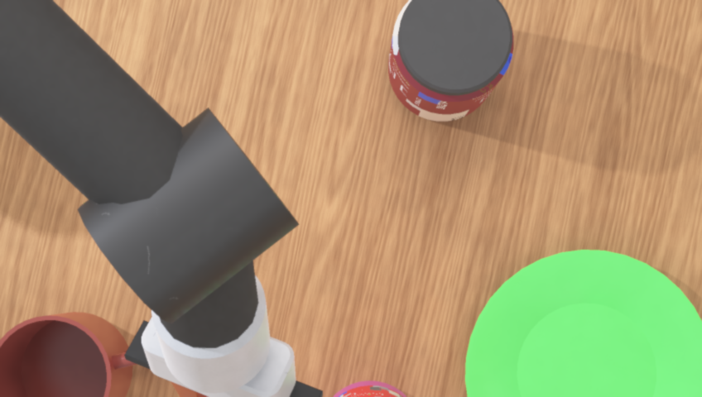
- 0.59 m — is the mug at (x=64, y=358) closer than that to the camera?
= No
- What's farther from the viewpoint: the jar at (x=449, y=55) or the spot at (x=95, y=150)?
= jar at (x=449, y=55)
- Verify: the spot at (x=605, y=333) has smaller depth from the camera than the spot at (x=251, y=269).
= No
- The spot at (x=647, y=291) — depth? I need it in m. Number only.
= 0.893
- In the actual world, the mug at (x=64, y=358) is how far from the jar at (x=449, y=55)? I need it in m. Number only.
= 0.365
